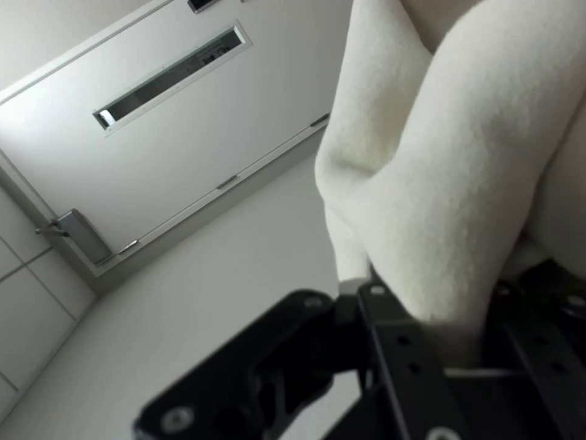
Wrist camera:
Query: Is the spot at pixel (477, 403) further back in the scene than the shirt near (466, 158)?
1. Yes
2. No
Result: 2. No
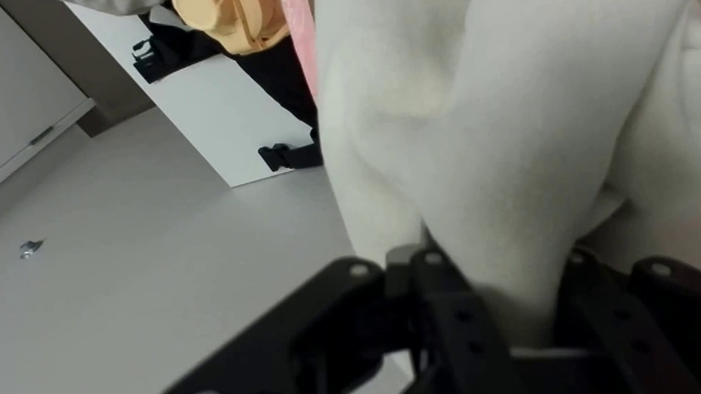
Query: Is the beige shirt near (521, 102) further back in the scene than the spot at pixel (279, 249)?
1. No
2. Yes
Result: 1. No
